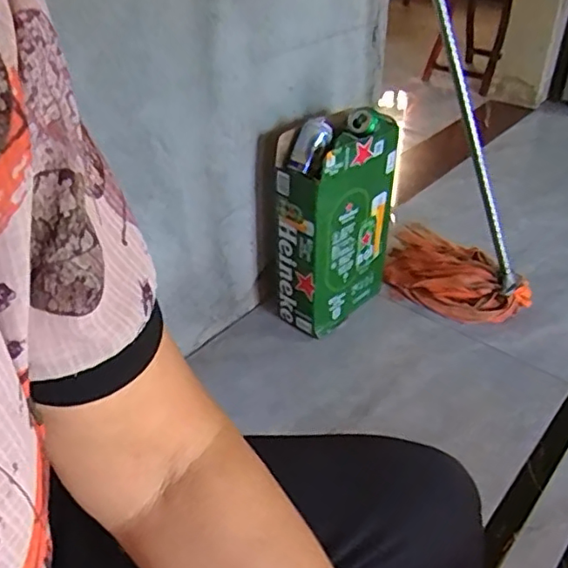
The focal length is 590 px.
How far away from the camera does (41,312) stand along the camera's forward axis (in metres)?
0.23

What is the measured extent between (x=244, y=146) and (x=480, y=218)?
1004 mm

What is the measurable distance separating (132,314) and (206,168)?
94.1 centimetres

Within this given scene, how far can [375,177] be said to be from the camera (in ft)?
4.19

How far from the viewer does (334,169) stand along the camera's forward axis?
45.16 inches

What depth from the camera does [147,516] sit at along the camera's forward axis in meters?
0.32

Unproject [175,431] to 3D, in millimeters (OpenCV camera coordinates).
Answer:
(-57, 78, 310)

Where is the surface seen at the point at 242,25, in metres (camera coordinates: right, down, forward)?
(-0.076, -0.471, 1.072)

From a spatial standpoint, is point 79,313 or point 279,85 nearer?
point 79,313

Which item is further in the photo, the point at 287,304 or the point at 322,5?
the point at 287,304

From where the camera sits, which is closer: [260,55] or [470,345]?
[260,55]

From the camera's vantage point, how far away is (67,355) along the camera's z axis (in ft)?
0.80

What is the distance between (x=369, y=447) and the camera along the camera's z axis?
0.51m

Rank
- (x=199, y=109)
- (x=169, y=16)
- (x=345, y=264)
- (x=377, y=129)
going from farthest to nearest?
1. (x=345, y=264)
2. (x=377, y=129)
3. (x=199, y=109)
4. (x=169, y=16)

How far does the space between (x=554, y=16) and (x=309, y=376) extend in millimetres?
1820

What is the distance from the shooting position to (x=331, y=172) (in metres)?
1.15

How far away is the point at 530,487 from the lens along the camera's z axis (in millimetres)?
1089

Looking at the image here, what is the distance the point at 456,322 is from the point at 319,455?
1007 millimetres

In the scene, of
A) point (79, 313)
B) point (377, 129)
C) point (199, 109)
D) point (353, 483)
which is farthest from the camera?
point (377, 129)

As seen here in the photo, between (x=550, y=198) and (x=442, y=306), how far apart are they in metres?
0.72

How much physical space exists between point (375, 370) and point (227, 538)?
41.60 inches

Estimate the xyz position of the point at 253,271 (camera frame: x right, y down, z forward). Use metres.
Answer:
(-0.075, -0.031, 1.430)

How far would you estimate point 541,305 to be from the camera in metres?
1.48
